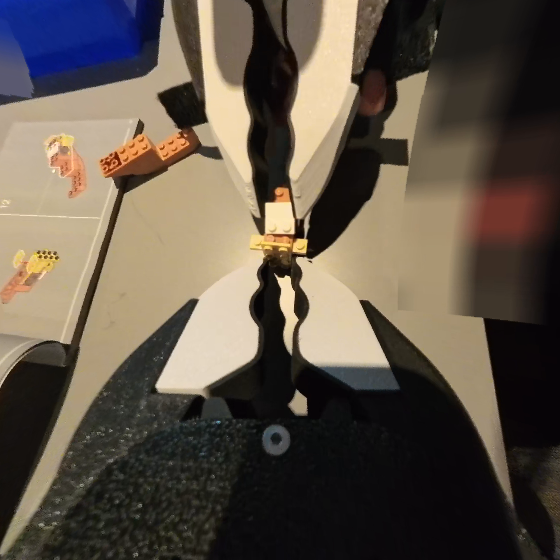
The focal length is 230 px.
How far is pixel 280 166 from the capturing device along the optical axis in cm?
17.4

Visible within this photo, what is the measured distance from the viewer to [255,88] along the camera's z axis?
0.362 ft

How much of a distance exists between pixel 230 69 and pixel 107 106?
0.18 metres

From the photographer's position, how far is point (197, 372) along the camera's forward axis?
0.07m

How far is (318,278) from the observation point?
0.352ft

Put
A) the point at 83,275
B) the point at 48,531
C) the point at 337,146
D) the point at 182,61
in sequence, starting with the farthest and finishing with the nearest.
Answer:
the point at 182,61 > the point at 83,275 > the point at 337,146 > the point at 48,531

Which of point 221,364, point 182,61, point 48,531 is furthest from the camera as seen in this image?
point 182,61

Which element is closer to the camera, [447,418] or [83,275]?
[447,418]

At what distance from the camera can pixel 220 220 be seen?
0.552 feet

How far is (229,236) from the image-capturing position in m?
0.16

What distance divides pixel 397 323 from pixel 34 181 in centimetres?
29.6

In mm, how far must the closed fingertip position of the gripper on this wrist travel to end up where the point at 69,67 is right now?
295

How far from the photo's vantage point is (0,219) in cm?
18.7

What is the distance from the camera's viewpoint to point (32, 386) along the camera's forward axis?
0.15 metres

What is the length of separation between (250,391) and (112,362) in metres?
0.13

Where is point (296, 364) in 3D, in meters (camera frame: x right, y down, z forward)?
(0.005, 0.026, 0.072)

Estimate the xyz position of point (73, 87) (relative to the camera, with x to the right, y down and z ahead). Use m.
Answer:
(-0.197, -0.183, 0.224)

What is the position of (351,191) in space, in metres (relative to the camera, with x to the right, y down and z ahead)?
(0.049, -0.061, 0.162)

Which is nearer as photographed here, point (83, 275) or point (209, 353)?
point (209, 353)

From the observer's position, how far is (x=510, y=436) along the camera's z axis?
242mm

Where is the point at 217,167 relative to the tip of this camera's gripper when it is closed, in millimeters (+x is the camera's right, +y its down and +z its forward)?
(-47, -76, 38)

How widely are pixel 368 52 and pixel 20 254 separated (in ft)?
0.83

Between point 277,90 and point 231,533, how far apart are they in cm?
18.2

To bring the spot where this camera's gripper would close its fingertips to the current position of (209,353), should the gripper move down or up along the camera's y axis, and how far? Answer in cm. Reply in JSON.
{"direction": "down", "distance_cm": 3.3}

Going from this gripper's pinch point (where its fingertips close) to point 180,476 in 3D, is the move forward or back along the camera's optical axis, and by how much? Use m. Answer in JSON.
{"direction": "back", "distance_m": 0.099}

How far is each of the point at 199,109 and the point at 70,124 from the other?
141mm

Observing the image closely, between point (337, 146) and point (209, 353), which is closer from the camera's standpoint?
point (209, 353)
